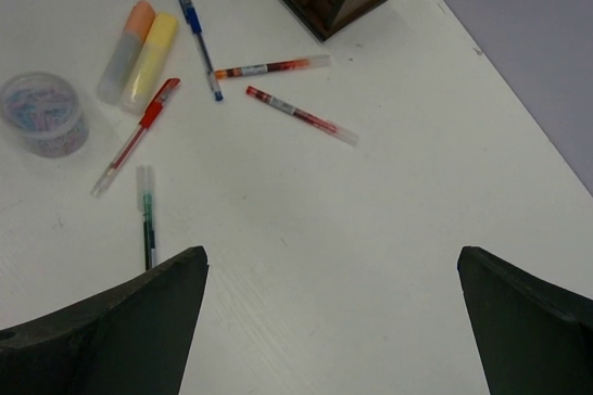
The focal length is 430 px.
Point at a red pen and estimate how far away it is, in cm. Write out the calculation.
Position in the image: (160, 101)
Edge pixels: (94, 194), (175, 79)
Apparent size = sqrt((175 - 94)**2 + (194 - 79)**2) = 141 px
Real size ~ 14.3 cm
Depth = focal length * real size / apparent size = 430 * 14.3 / 141 = 43.6 cm
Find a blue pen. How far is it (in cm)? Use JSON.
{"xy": [186, 4], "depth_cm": 47.8}
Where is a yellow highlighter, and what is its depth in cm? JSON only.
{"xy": [148, 69], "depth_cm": 43.4}
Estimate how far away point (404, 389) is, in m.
0.453
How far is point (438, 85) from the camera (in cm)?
58.9
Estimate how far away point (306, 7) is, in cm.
52.0
